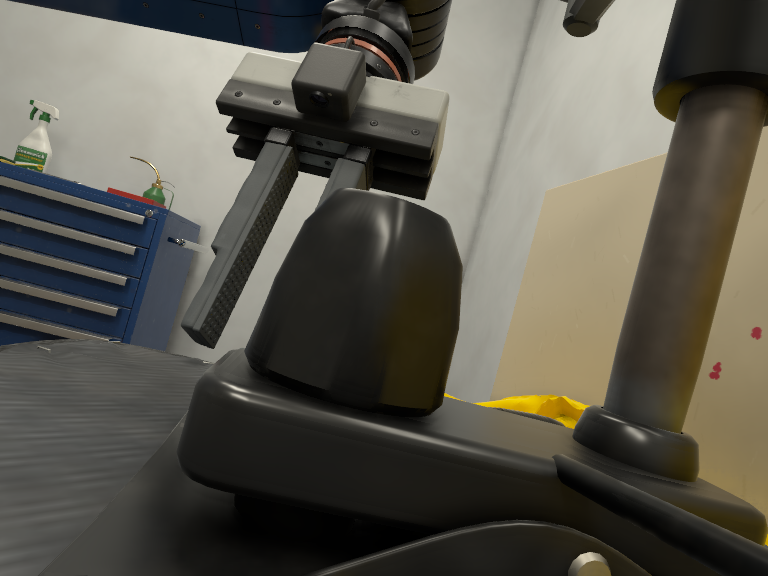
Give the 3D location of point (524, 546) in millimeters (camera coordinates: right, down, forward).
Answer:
(37, 67, 130)

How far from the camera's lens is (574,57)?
1624mm

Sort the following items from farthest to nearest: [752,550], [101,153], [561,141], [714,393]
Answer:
[101,153]
[561,141]
[714,393]
[752,550]

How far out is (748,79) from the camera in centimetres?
16.8

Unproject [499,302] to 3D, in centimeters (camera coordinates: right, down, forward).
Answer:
(38.8, 4.9, 167.4)

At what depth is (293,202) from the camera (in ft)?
6.659

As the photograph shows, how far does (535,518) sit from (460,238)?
203.6 centimetres

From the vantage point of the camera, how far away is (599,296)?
65.2 cm

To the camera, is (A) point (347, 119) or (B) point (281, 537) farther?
(A) point (347, 119)

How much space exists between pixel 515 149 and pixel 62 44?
1.777 metres

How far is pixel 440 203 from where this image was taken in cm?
212.0

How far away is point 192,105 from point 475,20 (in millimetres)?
1233

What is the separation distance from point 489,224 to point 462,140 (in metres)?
0.407

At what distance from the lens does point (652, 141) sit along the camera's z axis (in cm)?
108.0

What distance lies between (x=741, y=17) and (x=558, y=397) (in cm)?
52.1

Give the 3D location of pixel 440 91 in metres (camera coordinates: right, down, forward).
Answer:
(0.033, -0.114, 0.291)

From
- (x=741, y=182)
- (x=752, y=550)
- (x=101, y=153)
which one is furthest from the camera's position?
(x=101, y=153)

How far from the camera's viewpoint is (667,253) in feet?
0.582

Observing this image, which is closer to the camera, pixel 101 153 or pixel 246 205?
pixel 246 205

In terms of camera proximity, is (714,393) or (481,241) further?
(481,241)

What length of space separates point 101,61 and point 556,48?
67.48 inches

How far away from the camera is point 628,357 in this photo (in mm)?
180

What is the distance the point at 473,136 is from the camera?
2138 millimetres
